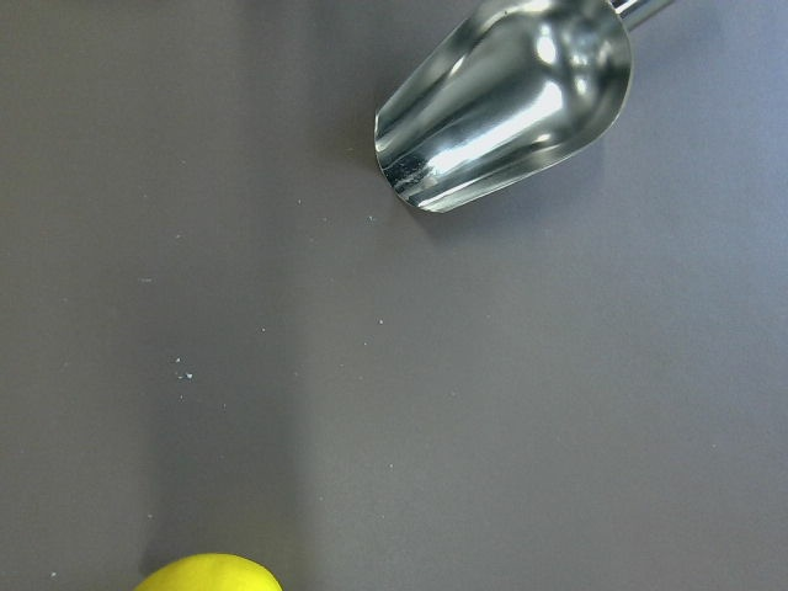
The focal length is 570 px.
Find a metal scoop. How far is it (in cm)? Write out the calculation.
Pixel: (526, 83)
Endpoints: (463, 23), (582, 146)
Size in the image = sqrt((582 - 463)**2 + (146 - 23)**2) = 171 px
Real size ~ 9.5 cm
Distance from the camera = focal length * real size / size in the image = 570 * 9.5 / 171 = 31.7 cm
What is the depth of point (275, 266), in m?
0.342
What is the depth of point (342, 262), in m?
0.344
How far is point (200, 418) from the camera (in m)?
0.341
